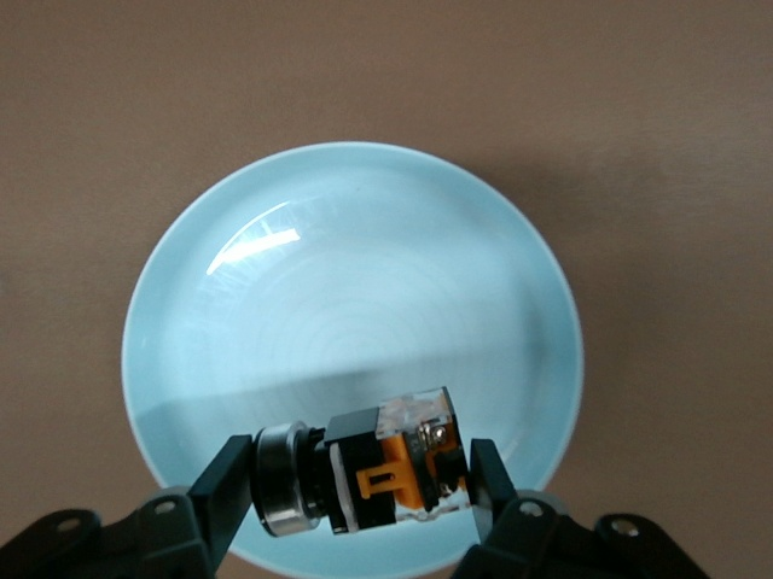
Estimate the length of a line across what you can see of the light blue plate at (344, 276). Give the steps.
Real size ≈ 17.7 cm
Edges: (128, 313), (576, 316)
Size in pixels = √((576 − 128)² + (316 − 313)²) = 448 px
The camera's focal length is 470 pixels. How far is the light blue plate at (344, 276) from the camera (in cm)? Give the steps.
Distance = focal length × real size / size in pixels = 470 × 17.7 / 448 = 18.6 cm
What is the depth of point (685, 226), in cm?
20.1
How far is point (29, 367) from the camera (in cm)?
20.3
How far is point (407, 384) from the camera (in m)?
0.20
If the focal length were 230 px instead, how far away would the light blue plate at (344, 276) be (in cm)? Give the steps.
Distance = focal length × real size / size in pixels = 230 × 17.7 / 448 = 9.1 cm
